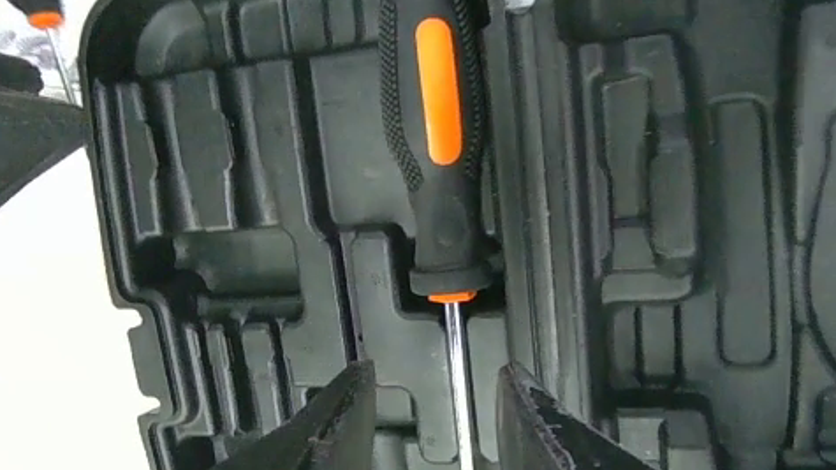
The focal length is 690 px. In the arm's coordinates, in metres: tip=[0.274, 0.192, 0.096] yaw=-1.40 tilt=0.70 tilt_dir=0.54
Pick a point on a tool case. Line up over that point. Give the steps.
Tool case: pixel (738, 185)
Going straight down, the gripper lands at: (496, 306)
Offset right in the image ≈ 0.064 m
Offset up in the image ≈ 0.037 m
Image right, in the arm's axes = (cos(yaw), sin(yaw)) = (cos(-1.40), sin(-1.40)) = (0.170, -0.985)
Image up, in the arm's axes = (-sin(yaw), cos(yaw)) = (0.985, 0.170)
Move = offset right × image right + offset up × image up = 0.064 × (0.170, -0.985) + 0.037 × (0.985, 0.170) = (0.047, -0.057) m
Goal = tip + move = (0.274, 0.192) + (0.047, -0.057) = (0.321, 0.135) m
Distance to move = √(0.047² + (-0.057)²) = 0.074 m
Lined up before moving (within 0.02 m)? 0.074 ≥ 0.02, so no
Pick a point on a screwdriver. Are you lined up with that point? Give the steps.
Screwdriver: pixel (433, 95)
Going straight down, the gripper lands at: (496, 306)
Offset right in the image ≈ -0.017 m
Offset up in the image ≈ 0.061 m
Image right, in the arm's axes = (cos(yaw), sin(yaw)) = (cos(-1.40), sin(-1.40)) = (0.170, -0.985)
Image up, in the arm's axes = (-sin(yaw), cos(yaw)) = (0.985, 0.170)
Move = offset right × image right + offset up × image up = -0.017 × (0.170, -0.985) + 0.061 × (0.985, 0.170) = (0.057, 0.027) m
Goal = tip + move = (0.274, 0.192) + (0.057, 0.027) = (0.331, 0.219) m
Distance to move = √(0.057² + 0.027²) = 0.063 m
Lined up (within 0.02 m)? 0.063 ≥ 0.02, so no
